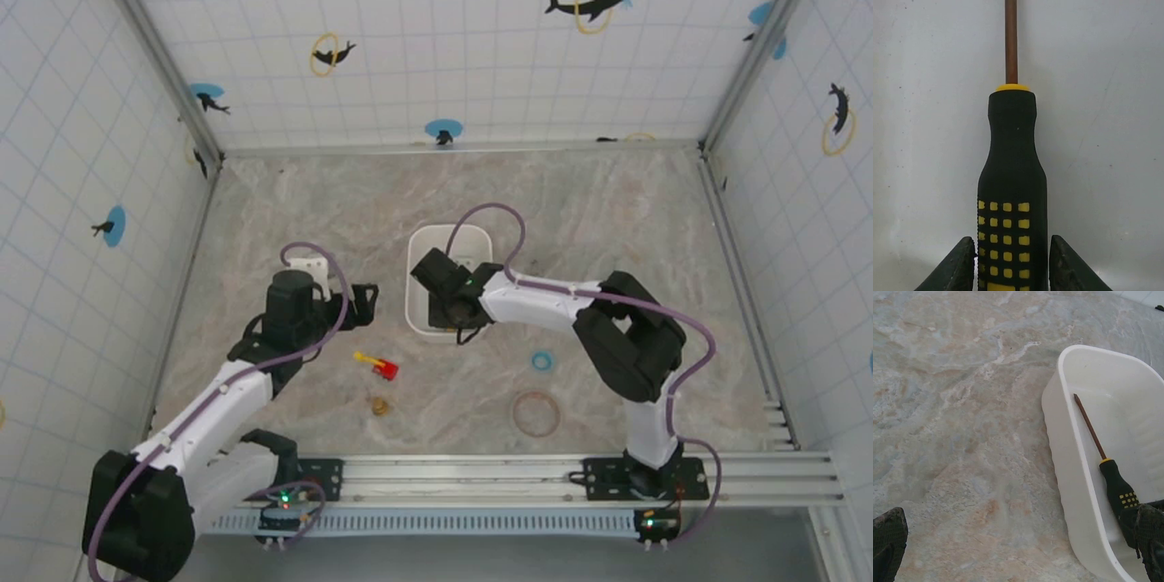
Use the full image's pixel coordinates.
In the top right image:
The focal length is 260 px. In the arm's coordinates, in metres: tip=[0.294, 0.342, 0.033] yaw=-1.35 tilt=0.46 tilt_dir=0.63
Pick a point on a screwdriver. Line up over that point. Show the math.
Screwdriver: pixel (1012, 163)
Going straight down, the gripper lands at: (1012, 250)
Error right in the image ≈ 0.002 m
Error up in the image ≈ 0.032 m
Image right, in the arm's axes = (cos(yaw), sin(yaw)) = (cos(-1.35), sin(-1.35)) = (0.219, -0.976)
Image up, in the arm's axes = (-sin(yaw), cos(yaw)) = (0.976, 0.219)
Move = error right × image right + error up × image up = 0.002 × (0.219, -0.976) + 0.032 × (0.976, 0.219) = (0.032, 0.005) m
Goal = tip + move = (0.294, 0.342) + (0.032, 0.005) = (0.326, 0.347) m
Distance to move = √(0.032² + 0.005²) = 0.032 m
Lined up to begin with (within 0.02 m)? 0.032 ≥ 0.02, so no
